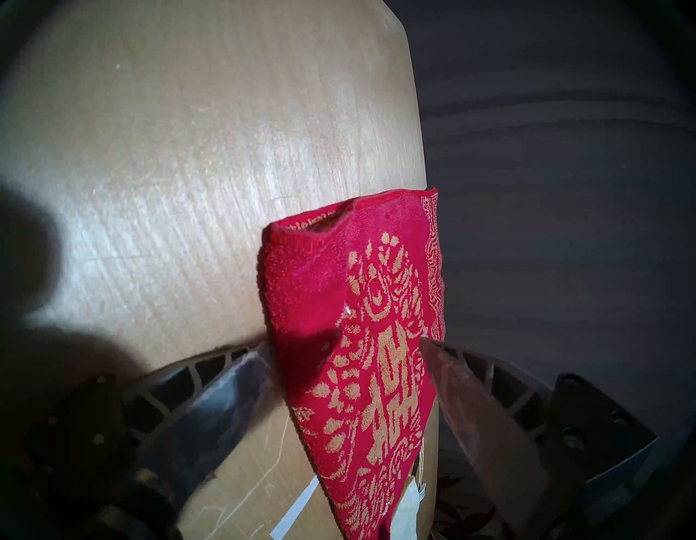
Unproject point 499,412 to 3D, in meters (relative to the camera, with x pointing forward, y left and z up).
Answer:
(0.065, -0.042, -0.039)

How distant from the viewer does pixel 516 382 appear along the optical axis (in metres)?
0.070

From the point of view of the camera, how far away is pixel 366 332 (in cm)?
17.6

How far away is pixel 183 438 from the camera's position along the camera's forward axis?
6.0 centimetres

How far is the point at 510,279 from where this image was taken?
0.856 metres

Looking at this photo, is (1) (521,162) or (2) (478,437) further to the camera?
(1) (521,162)

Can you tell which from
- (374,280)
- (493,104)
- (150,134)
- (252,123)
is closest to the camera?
(150,134)

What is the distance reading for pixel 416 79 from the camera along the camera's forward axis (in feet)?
2.510

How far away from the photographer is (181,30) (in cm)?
7.3

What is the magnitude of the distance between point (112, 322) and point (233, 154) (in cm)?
7.2

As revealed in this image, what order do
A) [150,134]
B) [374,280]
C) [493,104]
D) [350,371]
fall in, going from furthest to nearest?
[493,104] > [374,280] > [350,371] > [150,134]

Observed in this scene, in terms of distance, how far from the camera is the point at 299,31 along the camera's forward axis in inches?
4.98

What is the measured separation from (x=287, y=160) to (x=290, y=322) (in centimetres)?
7.6

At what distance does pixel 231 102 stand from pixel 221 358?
97 millimetres

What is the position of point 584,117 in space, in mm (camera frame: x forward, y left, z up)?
(582, -676, 421)

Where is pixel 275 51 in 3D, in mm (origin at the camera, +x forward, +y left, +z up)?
(113, 32, 104)

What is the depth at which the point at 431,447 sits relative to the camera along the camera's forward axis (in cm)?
46.2

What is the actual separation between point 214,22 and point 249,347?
12.9 centimetres

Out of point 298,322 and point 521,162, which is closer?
point 298,322

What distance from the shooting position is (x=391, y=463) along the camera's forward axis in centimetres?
24.2

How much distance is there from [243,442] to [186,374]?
4.9cm

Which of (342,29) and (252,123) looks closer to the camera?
(252,123)

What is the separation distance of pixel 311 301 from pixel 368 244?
79mm
